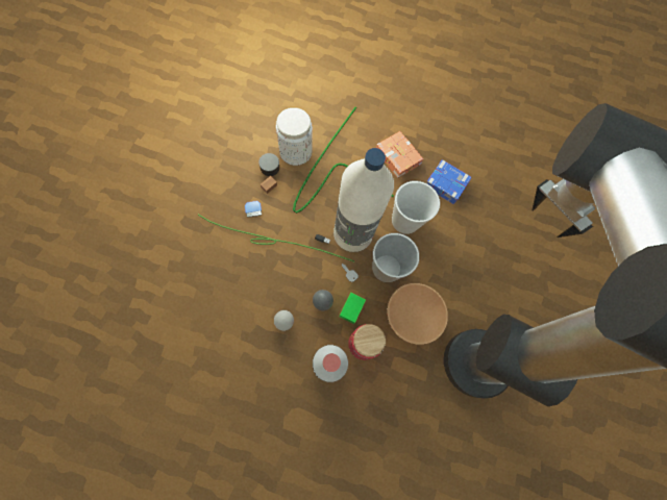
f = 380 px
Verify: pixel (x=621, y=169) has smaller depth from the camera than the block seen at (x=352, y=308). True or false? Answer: True
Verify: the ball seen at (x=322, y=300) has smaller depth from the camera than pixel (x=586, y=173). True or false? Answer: False
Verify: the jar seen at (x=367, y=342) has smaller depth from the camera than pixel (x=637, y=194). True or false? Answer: False
